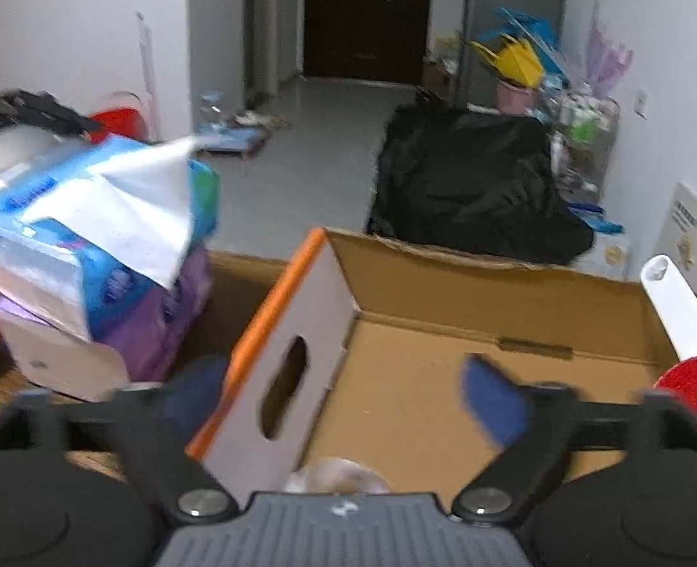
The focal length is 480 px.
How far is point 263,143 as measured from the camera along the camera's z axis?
8.911ft

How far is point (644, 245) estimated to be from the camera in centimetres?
130.5

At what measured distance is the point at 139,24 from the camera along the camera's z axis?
209.0cm

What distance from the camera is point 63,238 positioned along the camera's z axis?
0.674ft

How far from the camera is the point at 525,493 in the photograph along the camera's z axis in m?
0.064

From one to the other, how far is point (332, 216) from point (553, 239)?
1.103 metres

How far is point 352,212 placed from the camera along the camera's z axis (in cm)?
208.3

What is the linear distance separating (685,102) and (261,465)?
4.682ft

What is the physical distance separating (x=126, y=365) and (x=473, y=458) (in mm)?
199

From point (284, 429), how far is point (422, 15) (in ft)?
14.282

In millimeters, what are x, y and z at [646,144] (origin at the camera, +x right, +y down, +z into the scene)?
(971, -430, 1302)

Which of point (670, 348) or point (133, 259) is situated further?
point (670, 348)

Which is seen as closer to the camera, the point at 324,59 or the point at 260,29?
the point at 260,29

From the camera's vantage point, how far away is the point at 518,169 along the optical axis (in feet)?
4.059

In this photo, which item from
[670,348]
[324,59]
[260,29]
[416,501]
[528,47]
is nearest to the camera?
[416,501]

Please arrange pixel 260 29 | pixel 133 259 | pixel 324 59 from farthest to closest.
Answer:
pixel 324 59 → pixel 260 29 → pixel 133 259

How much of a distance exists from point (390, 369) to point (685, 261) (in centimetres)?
112.4

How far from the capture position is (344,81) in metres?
4.158

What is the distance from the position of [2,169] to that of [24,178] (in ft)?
0.121

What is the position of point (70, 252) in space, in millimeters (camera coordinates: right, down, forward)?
(-131, -12, 201)

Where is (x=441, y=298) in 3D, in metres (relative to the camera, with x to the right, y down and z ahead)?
(0.063, 0.010, 0.326)

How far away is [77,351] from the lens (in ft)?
0.771

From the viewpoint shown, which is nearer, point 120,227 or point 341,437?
point 120,227
